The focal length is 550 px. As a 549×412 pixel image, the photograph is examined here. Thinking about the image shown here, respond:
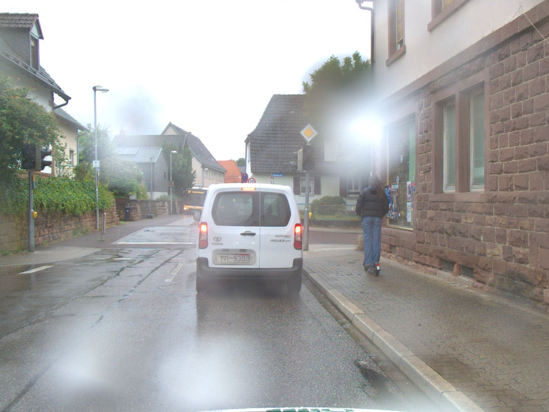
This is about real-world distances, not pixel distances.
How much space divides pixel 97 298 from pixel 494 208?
6161 millimetres

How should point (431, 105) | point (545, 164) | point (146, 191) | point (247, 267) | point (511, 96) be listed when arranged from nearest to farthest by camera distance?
point (545, 164) → point (511, 96) → point (247, 267) → point (431, 105) → point (146, 191)

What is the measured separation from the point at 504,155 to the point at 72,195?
17.9 metres

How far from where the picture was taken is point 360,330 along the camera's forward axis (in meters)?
7.00

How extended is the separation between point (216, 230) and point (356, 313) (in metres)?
2.62

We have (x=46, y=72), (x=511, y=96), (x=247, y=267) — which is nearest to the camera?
(x=511, y=96)

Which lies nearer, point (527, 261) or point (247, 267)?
point (527, 261)

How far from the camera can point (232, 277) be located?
8.72m

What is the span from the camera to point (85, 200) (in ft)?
77.1

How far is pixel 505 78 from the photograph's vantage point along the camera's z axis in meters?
7.89

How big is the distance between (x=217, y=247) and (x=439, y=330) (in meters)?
3.81

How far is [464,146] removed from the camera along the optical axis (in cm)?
938

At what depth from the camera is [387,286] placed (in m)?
9.32

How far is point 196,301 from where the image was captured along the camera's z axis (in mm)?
8619

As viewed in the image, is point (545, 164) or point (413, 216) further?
point (413, 216)

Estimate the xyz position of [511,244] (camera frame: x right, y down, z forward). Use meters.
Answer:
(3.31, 0.51, 7.72)

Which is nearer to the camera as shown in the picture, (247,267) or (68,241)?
(247,267)

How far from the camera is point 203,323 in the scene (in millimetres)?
8503

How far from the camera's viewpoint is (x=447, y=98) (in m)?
10.0

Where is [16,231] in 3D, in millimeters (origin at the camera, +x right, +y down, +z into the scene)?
(-7484, 713, 16163)

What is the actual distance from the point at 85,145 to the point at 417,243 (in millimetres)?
41582

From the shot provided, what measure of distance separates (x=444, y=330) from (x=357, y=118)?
2834 cm

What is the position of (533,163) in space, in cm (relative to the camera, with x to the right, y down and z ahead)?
(336, -52, 717)
